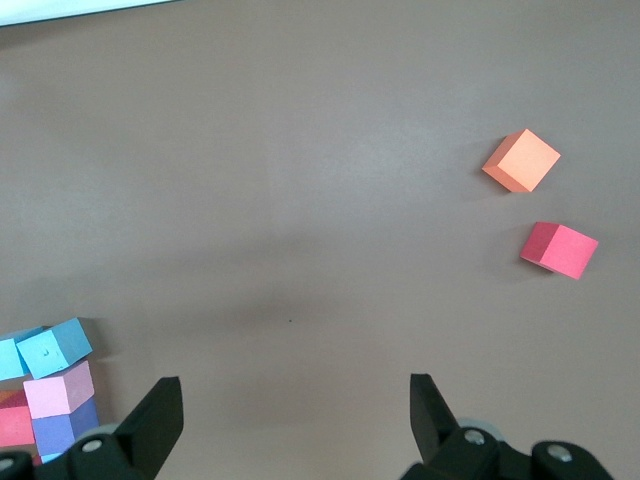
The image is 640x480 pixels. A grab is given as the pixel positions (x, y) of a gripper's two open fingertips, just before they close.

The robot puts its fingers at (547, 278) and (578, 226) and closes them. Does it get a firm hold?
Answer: Yes

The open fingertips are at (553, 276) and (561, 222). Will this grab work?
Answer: Yes

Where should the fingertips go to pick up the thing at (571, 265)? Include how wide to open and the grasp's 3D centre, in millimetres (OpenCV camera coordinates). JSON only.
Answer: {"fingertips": [[542, 275], [569, 223]], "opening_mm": 85, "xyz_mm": [345, 12, 566]}

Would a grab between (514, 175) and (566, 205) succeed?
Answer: No

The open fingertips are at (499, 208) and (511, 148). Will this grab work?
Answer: No

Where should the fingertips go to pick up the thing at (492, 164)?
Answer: [[506, 191], [510, 129]]

